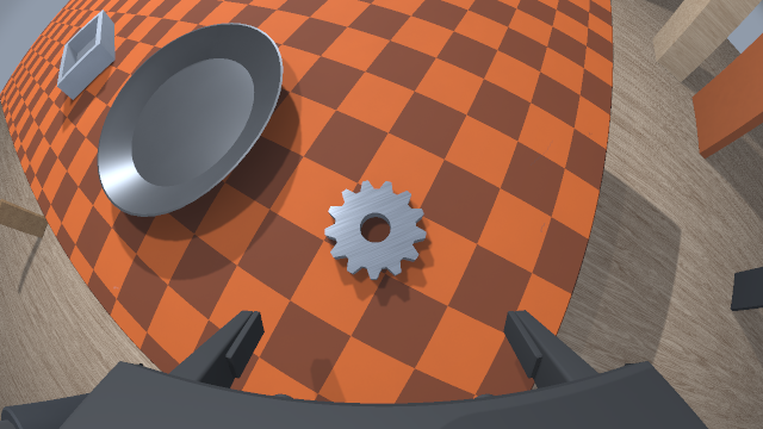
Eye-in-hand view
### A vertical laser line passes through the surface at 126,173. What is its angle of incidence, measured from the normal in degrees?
33

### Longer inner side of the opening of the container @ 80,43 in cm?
8.1

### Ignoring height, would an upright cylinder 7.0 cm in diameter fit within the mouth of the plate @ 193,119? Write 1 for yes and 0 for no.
1

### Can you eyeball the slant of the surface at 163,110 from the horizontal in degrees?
0

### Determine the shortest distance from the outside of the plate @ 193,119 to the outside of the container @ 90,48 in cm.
9.4

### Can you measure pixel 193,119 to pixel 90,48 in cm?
25.1

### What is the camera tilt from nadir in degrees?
16

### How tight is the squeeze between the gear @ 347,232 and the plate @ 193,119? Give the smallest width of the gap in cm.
5.0

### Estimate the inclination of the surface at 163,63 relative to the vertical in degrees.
56

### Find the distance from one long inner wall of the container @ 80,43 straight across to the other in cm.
5.1

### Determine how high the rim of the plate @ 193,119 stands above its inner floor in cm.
1.5

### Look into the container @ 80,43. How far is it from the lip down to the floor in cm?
2.1

